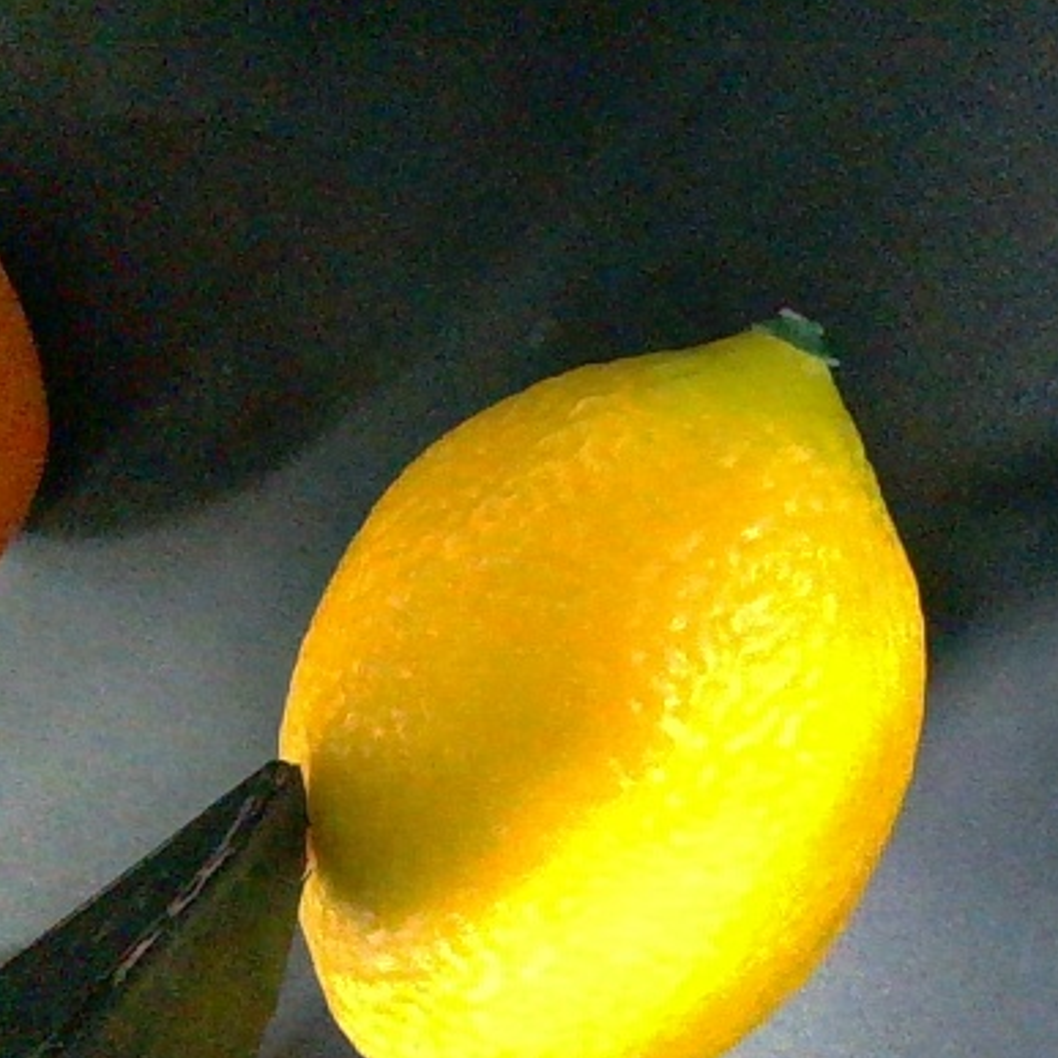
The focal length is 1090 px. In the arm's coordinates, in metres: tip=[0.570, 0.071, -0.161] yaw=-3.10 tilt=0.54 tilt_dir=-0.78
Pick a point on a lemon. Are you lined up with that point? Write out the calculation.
Lemon: at (613, 714)
Where the gripper would land: (739, 810)
Error right in the picture ≈ -0.006 m
Error up in the picture ≈ 0.012 m
Picture right, in the arm's axes = (cos(yaw), sin(yaw)) = (cos(-3.10), sin(-3.10)) = (-0.999, -0.042)
Picture up, in the arm's axes = (-sin(yaw), cos(yaw)) = (0.042, -0.999)
Move = error right · picture right + error up · picture up = -0.006 · (-0.999, -0.042) + 0.012 · (0.042, -0.999) = (0.006, -0.012) m
Target = tip + move = (0.570, 0.071) + (0.006, -0.012) = (0.576, 0.059) m
Length of the move = √(0.006² + (-0.012)²) = 0.013 m
Lined up (within 0.02 m)? 0.013 < 0.02, so yes
